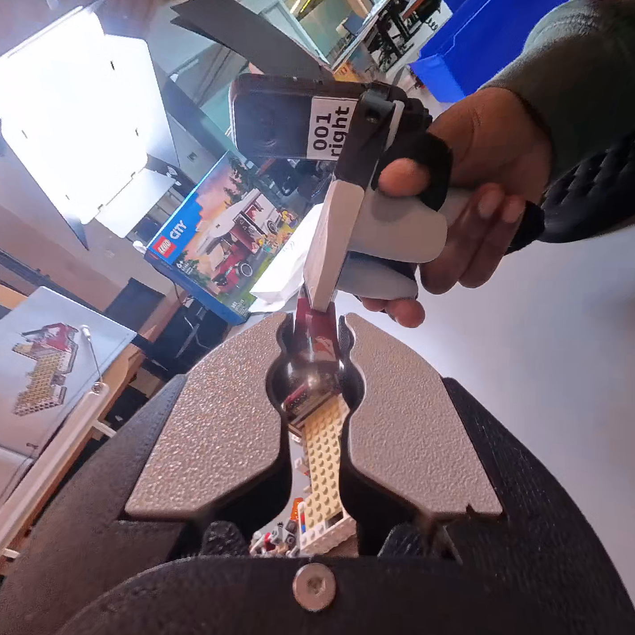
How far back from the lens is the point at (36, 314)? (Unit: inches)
17.5 inches

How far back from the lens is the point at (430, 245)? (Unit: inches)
6.4 inches

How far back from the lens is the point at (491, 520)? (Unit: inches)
2.4 inches

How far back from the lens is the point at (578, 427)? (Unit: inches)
7.0 inches

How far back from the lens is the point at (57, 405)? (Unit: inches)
15.3 inches

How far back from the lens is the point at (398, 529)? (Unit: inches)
2.3 inches

